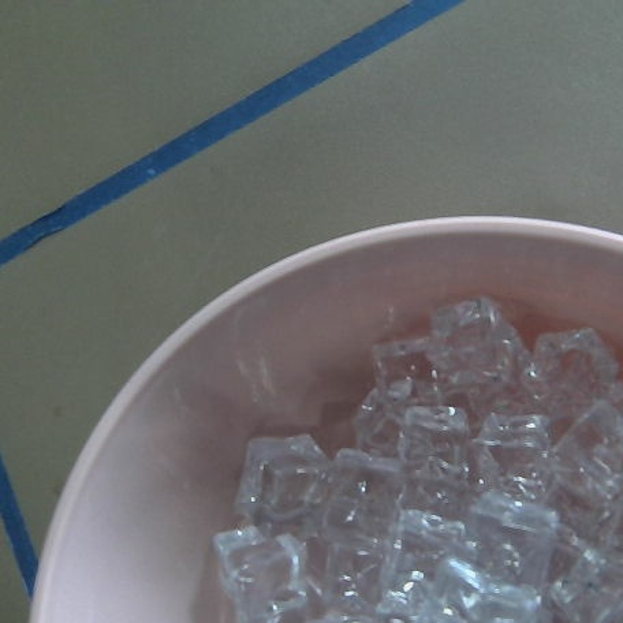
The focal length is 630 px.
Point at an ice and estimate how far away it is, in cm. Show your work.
Pixel: (513, 444)
Endpoints: (511, 416), (511, 495)
Size in pixels = 495 - 416 = 79 px
Real size ≈ 2.2 cm
Depth = focal length × real size / size in pixels = 630 × 2.2 / 79 = 17.5 cm
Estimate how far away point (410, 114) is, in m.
0.24
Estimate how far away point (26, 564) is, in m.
0.26
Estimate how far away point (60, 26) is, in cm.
26.9
